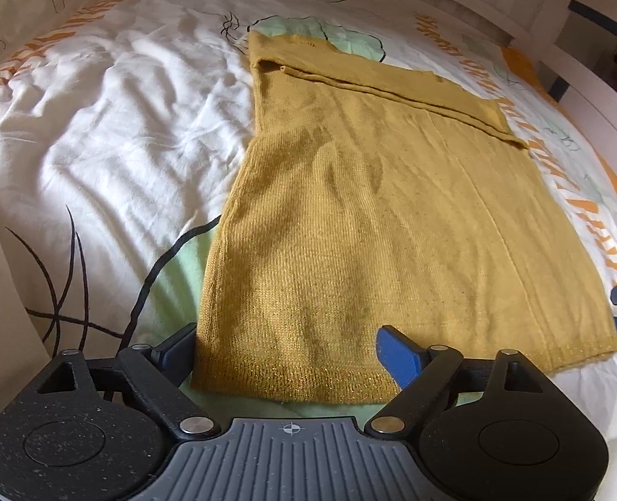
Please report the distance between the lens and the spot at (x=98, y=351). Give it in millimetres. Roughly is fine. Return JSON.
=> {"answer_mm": 111}
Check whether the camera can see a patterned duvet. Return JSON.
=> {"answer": true}
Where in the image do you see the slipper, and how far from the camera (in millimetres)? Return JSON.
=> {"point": null, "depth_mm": null}
